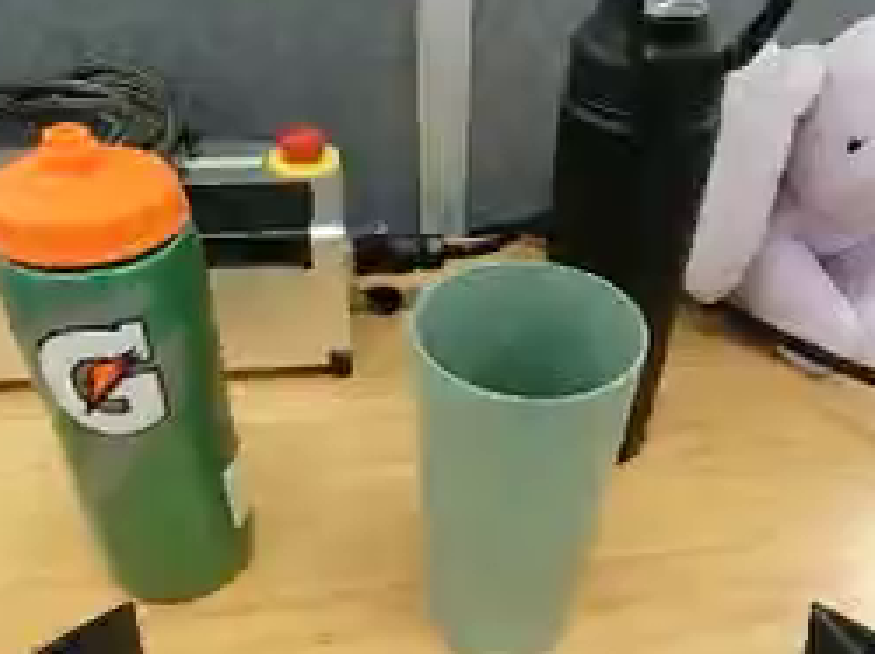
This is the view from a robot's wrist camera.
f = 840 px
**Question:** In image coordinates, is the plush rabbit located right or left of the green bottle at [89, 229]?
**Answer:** right

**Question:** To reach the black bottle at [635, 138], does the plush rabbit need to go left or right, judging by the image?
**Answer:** left

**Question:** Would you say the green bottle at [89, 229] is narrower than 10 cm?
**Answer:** Yes.

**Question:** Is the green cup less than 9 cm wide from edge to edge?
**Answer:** Yes.

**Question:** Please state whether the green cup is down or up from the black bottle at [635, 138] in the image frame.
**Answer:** down

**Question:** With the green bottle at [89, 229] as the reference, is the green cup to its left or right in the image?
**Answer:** right

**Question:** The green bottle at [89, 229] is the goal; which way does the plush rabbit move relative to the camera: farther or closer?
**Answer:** closer

